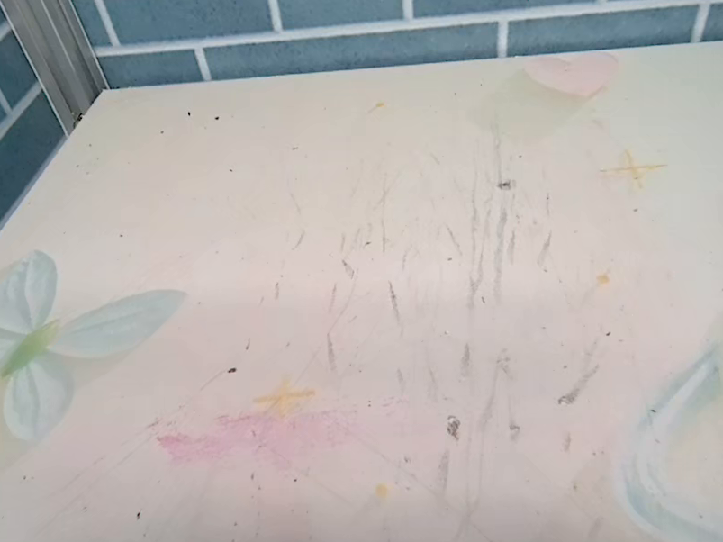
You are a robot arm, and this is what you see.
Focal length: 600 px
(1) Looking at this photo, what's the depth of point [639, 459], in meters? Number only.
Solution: 0.192
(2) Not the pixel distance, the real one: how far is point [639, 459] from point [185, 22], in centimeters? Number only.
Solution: 39.7
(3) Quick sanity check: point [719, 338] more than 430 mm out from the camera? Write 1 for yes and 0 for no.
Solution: 0
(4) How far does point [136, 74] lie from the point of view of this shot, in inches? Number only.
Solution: 18.5
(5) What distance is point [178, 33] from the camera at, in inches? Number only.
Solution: 17.6
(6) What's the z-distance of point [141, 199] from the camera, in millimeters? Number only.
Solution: 337
